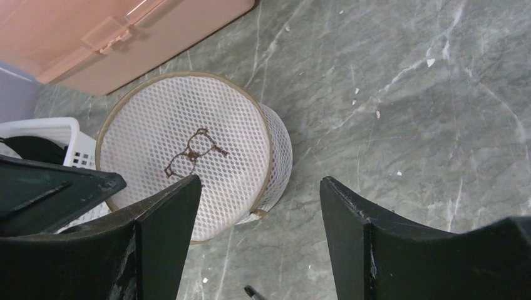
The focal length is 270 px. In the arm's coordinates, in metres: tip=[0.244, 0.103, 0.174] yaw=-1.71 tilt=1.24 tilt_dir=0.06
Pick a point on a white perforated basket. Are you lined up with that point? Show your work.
White perforated basket: pixel (186, 126)
Where the gripper would land if it went straight down: (345, 209)
Gap right in the image ≈ -0.112 m
Gap up in the image ≈ 0.072 m
Image right, in the arm's axes = (cos(yaw), sin(yaw)) = (cos(-1.71), sin(-1.71)) = (-0.139, -0.990)
Image up, in the arm's axes = (-sin(yaw), cos(yaw)) = (0.990, -0.139)
Move = gap right × image right + gap up × image up = -0.112 × (-0.139, -0.990) + 0.072 × (0.990, -0.139) = (0.087, 0.101) m
Target = tip + move = (0.244, 0.103) + (0.087, 0.101) = (0.331, 0.204) m
Length of the move = √(0.087² + 0.101²) = 0.133 m
Lined up (within 0.02 m)? 0.133 ≥ 0.02, so no
